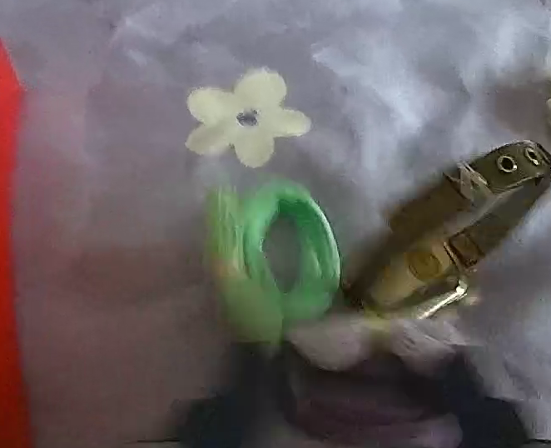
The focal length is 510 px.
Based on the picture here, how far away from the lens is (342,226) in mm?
156

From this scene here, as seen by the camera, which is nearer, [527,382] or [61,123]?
[527,382]

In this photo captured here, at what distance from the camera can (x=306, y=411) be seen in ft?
0.410

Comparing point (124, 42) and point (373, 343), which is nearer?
point (373, 343)

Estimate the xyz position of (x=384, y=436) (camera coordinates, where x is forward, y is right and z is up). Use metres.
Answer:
(0.122, 0.027, -0.055)

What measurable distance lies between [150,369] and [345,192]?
0.080 m

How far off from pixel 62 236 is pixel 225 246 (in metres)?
0.059

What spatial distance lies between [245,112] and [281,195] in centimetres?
4.2

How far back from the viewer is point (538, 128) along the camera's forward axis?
17.7 cm

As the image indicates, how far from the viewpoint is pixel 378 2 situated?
0.679ft

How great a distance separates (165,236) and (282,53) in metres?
0.085

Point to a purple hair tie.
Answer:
(369,396)

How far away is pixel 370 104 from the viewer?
0.180 m

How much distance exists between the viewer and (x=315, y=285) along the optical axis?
0.137m

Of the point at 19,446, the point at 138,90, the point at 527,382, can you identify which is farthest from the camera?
the point at 138,90

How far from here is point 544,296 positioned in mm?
143

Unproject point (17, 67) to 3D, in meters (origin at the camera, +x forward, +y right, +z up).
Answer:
(0.195, -0.113, 0.066)

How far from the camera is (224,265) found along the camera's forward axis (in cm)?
13.1
